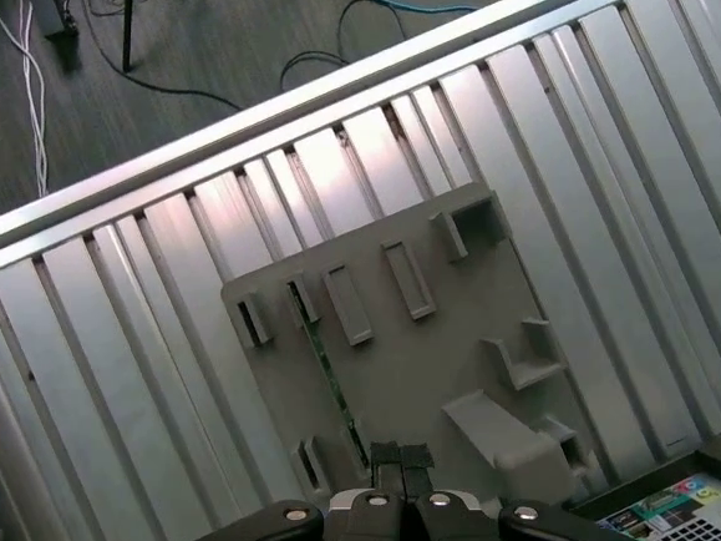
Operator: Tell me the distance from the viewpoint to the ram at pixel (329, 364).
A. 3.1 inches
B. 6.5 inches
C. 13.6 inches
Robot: C
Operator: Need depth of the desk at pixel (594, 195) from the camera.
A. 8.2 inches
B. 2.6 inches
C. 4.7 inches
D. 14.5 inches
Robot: D
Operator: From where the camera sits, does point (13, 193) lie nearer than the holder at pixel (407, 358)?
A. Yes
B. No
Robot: B
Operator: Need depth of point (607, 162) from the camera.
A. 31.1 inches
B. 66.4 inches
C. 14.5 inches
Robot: C
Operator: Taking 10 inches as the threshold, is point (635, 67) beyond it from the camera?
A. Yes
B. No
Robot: A
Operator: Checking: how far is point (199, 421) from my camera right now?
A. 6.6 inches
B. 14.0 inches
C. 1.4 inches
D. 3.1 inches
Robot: B
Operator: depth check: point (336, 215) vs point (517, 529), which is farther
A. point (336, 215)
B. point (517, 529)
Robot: A
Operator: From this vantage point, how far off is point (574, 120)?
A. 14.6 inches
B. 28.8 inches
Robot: A
